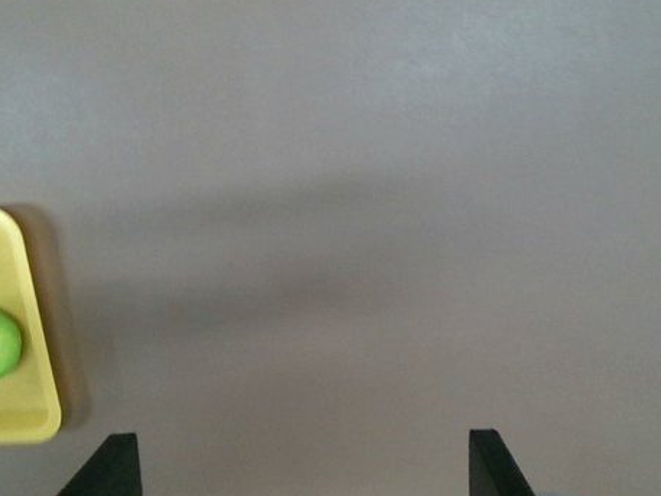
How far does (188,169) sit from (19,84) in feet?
0.619

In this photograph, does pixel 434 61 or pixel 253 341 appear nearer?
pixel 434 61

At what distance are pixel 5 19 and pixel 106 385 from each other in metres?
0.392

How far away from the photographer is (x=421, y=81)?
512 millimetres

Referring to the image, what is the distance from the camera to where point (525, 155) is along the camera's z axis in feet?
1.698

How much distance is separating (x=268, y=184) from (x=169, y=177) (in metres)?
0.100

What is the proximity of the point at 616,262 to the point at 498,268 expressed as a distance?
113 millimetres

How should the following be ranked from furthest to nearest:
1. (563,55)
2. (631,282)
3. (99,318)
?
(99,318) > (631,282) > (563,55)

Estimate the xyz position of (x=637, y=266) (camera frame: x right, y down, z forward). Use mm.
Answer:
(296, 18, 531)

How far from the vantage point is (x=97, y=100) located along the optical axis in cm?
55.1

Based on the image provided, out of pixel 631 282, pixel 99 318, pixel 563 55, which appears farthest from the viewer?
pixel 99 318

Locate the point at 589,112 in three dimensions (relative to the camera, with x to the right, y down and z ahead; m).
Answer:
(0.236, -0.124, 0.502)

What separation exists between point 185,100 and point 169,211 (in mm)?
113

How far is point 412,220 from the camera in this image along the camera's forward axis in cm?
54.5

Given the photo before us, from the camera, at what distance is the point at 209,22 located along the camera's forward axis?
0.521 m

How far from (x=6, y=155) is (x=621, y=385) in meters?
0.671

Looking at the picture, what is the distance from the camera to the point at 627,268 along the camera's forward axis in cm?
53.3

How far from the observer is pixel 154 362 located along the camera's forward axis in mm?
617

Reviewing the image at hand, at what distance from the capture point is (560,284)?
54.4 cm

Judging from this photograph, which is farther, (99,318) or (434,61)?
(99,318)

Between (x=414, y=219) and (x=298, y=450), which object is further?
(x=298, y=450)

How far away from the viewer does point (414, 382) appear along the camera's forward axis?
0.587 metres

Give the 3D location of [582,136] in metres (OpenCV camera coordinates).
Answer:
(0.232, -0.103, 0.508)
